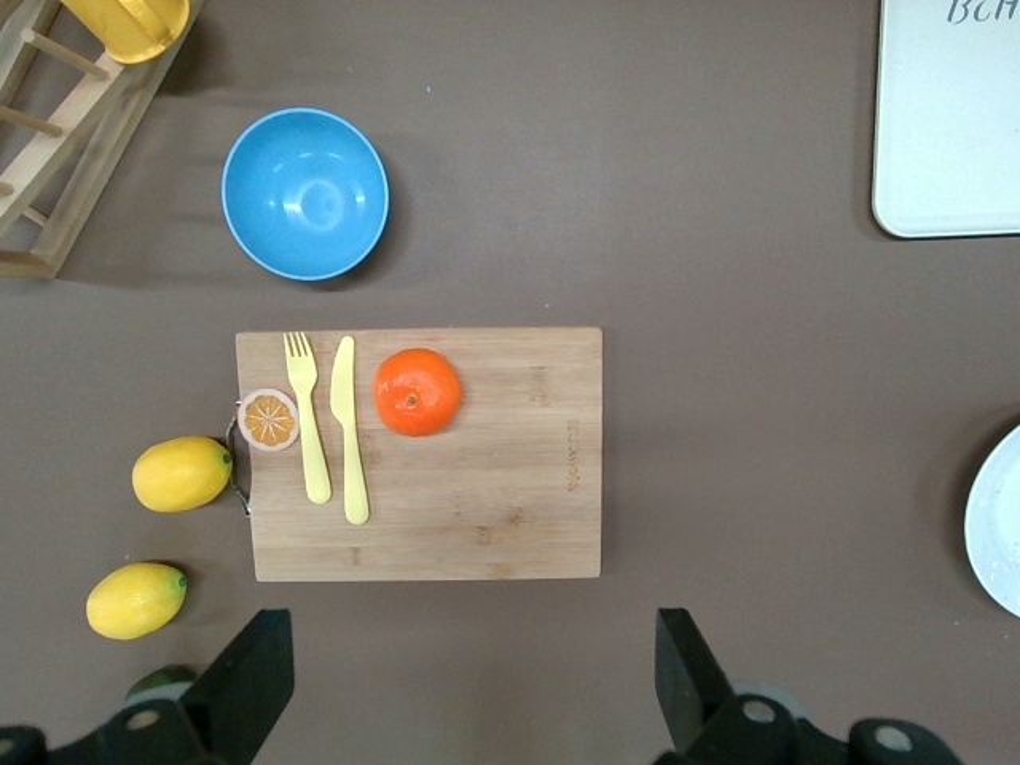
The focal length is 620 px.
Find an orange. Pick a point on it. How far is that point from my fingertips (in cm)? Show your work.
Where the fingertips would meet: pixel (476, 622), depth ~ 16.4 cm
Orange: pixel (419, 391), depth ~ 50.9 cm
Forward = object depth - fingertip depth = 50.9 - 16.4 = 34.5 cm
Right of the fingertips ~ -6.8 cm
Down from the fingertips ~ -6.1 cm
Total distance = sqrt(forward**2 + right**2 + down**2) = sqrt(34.5**2 + (-6.8)**2 + (-6.1)**2) = 35.7 cm
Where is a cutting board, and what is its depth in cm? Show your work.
Location: (494, 498)
Edges: (250, 456), (599, 452)
Span in the image = sqrt((599 - 250)**2 + (456 - 452)**2) = 349 px
Real span ~ 32.2 cm
Distance from the camera = focal length * real span / span in the image = 620 * 32.2 / 349 = 57.2 cm
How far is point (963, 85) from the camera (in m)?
0.539
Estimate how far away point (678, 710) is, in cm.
12.9
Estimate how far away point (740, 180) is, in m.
0.551
